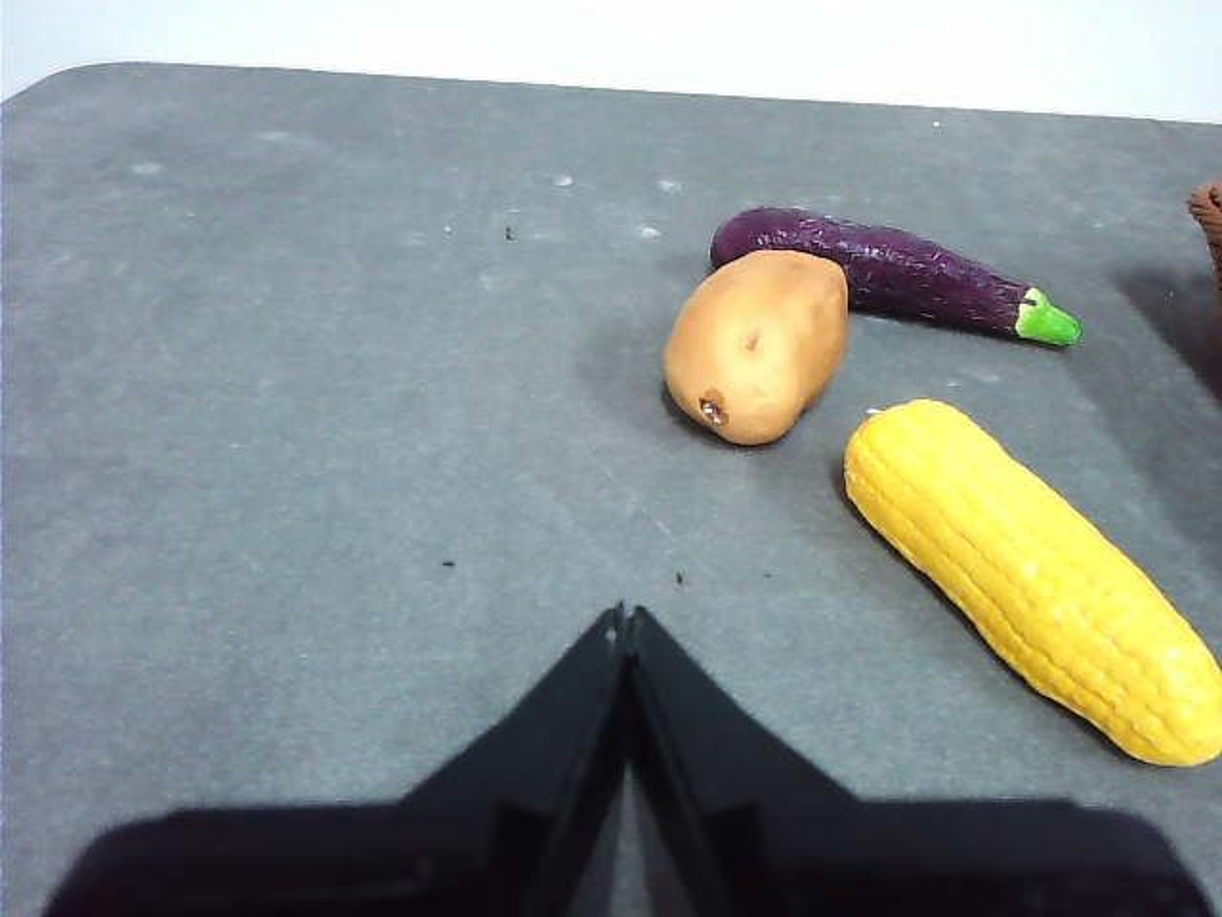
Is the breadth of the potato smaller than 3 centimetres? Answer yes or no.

No.

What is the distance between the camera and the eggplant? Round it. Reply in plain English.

40 centimetres or so.

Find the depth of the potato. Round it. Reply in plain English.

I'd estimate 30 centimetres.

